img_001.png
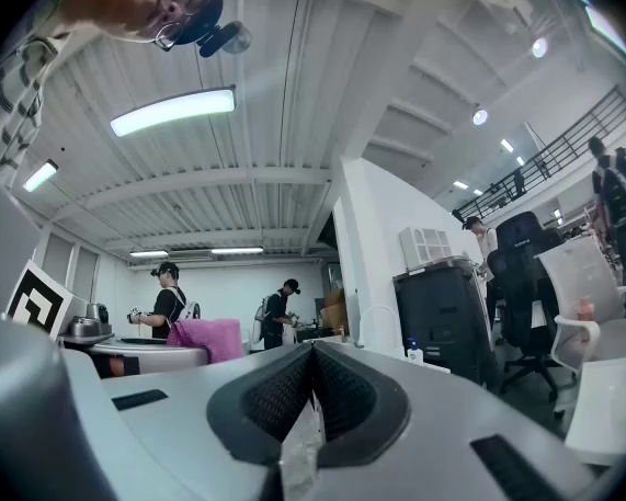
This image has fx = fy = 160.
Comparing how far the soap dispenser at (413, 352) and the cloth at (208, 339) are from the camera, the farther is the soap dispenser.
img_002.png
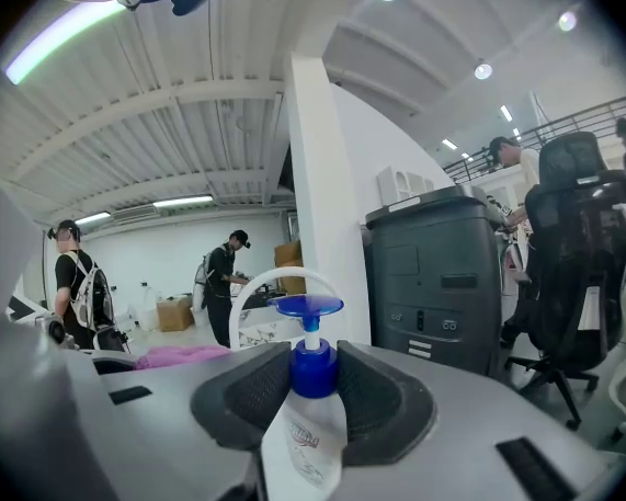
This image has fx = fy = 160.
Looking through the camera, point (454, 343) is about 0.44 m away.
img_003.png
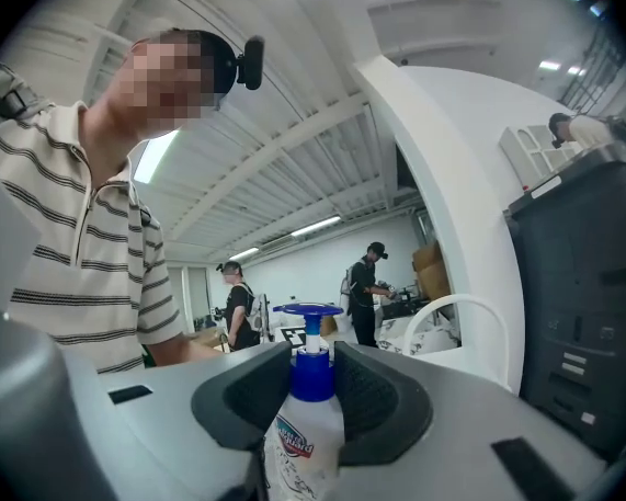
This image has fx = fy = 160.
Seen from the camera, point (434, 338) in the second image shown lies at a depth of 0.51 m.
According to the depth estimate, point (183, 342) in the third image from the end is 0.12 m from the camera.
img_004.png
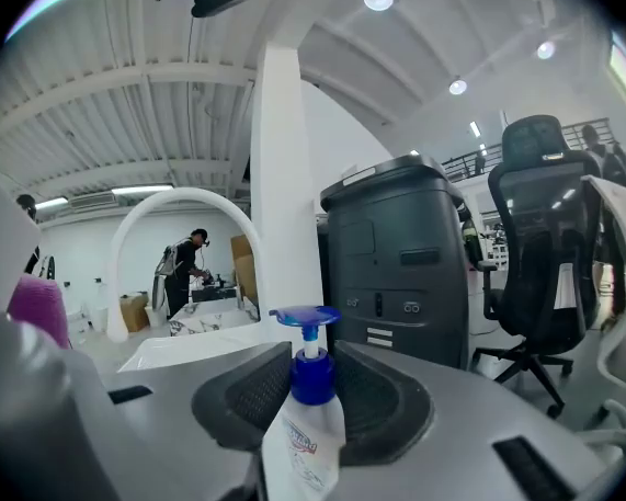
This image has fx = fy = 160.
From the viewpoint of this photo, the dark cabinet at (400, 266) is 0.50 m away.
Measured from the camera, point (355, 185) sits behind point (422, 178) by 0.11 m.
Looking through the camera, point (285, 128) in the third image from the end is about 1.67 m away.
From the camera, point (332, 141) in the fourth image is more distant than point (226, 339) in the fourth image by 1.54 m.
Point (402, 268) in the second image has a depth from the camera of 0.64 m.
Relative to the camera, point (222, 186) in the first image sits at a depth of 2.20 m.
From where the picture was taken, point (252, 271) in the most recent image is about 1.66 m away.
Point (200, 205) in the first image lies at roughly 2.48 m from the camera.
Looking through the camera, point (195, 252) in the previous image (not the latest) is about 3.77 m away.
